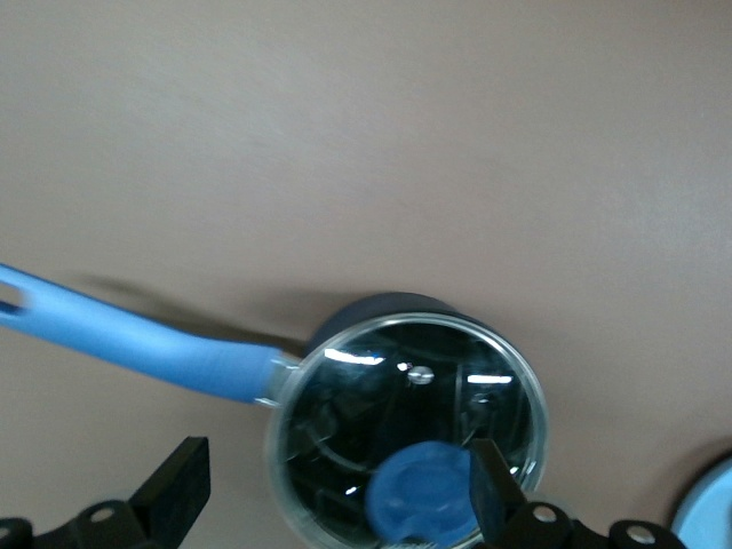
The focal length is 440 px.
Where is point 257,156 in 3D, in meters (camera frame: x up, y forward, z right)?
(0.087, 0.311, -0.079)

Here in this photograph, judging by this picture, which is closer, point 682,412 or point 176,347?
point 176,347

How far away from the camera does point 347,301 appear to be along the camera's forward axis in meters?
0.334

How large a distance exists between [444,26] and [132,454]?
0.391m

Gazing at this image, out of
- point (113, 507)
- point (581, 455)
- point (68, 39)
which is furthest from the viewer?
point (581, 455)

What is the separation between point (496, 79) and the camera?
317mm

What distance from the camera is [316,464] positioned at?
0.268m

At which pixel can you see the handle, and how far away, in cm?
(127, 336), 23.7 cm

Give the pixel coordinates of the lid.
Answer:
(344, 395)

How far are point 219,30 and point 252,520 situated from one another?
366 mm

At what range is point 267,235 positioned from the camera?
32.1 centimetres

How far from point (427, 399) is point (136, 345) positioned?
16.5 cm

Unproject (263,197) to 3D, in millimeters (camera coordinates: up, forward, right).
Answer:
(59, 316, -76)

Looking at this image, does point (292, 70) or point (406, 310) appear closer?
point (406, 310)

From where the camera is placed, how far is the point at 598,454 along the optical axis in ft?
1.227

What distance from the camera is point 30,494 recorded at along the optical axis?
1.097 feet

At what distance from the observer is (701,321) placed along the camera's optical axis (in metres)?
0.362

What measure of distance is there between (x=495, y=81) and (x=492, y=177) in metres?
0.068

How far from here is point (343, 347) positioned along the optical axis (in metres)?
0.255
